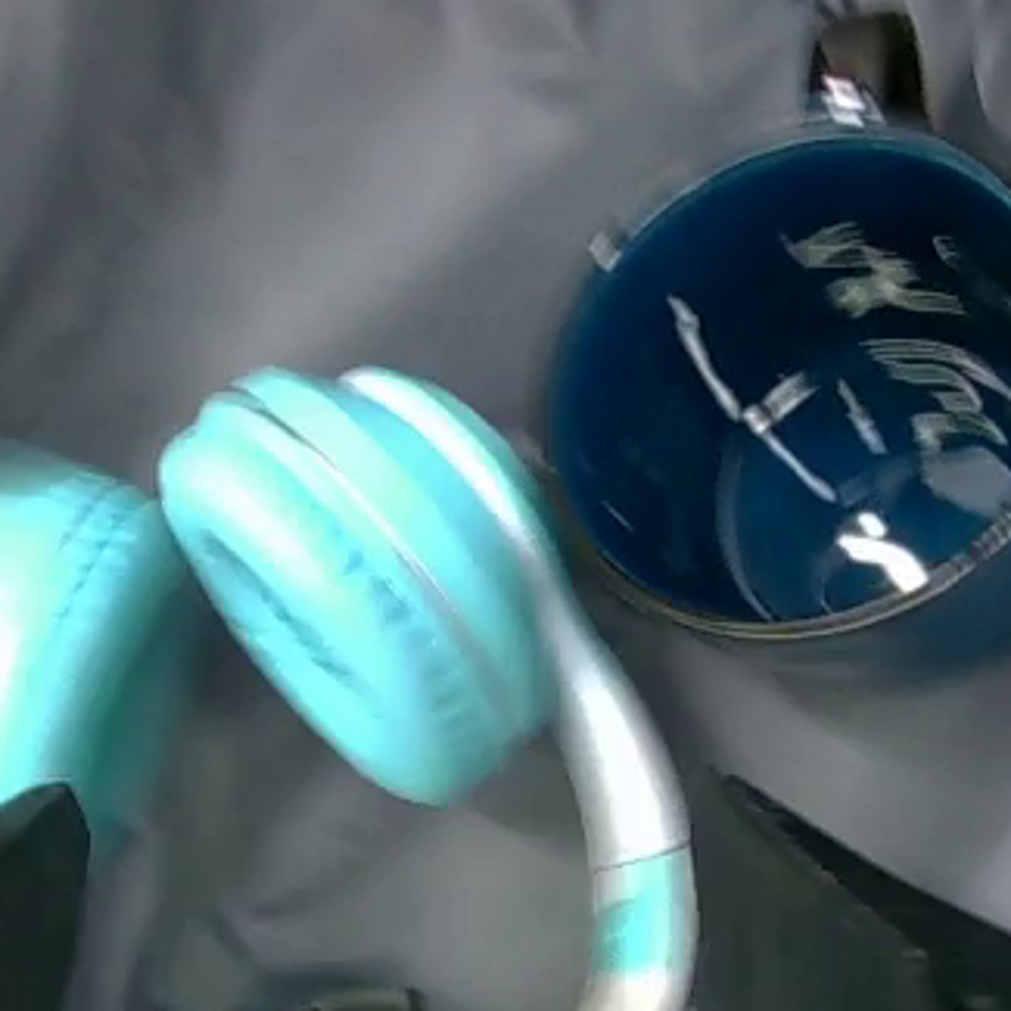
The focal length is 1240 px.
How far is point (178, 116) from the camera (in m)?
0.302
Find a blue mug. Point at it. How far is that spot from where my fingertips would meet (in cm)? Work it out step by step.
Where the fingertips would meet: at (385, 806), depth ≈ 14.9 cm
Blue mug: at (819, 427), depth ≈ 25.2 cm
Forward = object depth - fingertip depth = 25.2 - 14.9 = 10.3 cm
Right of the fingertips ≈ 8.5 cm
Down from the fingertips ≈ -6.4 cm
Total distance = √(forward² + right² + down²) = √(10.3² + 8.5² + (-6.4)²) = 14.8 cm
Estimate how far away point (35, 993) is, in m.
0.128
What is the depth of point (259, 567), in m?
0.218
